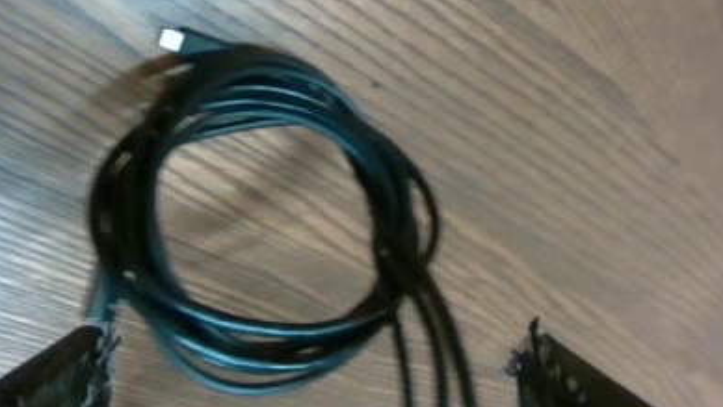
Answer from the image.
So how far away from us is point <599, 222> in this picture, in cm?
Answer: 41.8 centimetres
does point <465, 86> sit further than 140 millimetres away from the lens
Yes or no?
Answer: yes
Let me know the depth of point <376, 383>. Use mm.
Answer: 367 millimetres
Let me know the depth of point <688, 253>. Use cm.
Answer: 50.7 centimetres
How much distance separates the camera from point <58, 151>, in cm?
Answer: 21.2 centimetres
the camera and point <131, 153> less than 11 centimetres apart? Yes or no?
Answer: no
